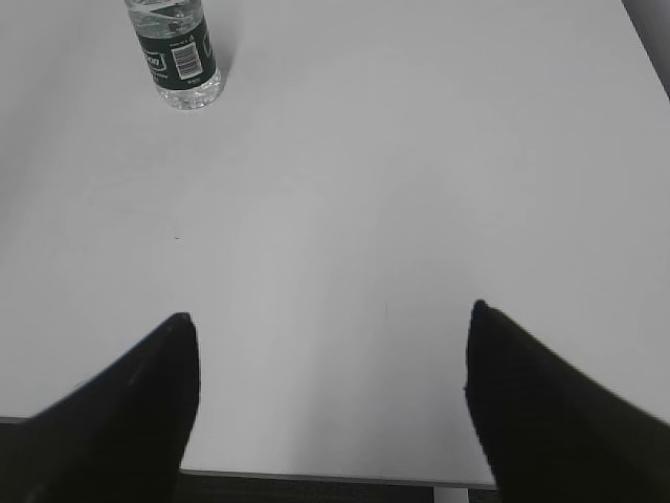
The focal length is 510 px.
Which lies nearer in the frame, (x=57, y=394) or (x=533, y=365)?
(x=533, y=365)

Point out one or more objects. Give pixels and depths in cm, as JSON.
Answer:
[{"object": "bottle", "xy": [178, 59], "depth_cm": 43.3}]

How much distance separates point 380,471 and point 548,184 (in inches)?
10.65

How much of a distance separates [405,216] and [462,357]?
0.403 ft

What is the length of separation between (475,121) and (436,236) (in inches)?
5.53

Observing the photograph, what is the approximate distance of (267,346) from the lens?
35.9cm

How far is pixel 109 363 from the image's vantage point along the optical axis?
354mm

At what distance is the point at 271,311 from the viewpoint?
373 millimetres

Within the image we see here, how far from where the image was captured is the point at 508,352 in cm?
9.7

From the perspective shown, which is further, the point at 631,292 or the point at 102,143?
the point at 102,143

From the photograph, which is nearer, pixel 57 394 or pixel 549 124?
pixel 57 394

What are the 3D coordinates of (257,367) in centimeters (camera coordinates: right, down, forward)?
(-5.5, 9.2, 35.1)

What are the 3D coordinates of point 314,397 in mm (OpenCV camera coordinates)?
(-15, 109, 340)

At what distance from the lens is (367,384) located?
34.5 cm

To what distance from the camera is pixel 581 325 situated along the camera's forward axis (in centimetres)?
36.8

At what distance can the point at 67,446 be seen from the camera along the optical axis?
0.227 ft

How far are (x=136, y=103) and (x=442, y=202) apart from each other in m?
0.304

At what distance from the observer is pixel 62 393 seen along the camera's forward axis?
342 millimetres
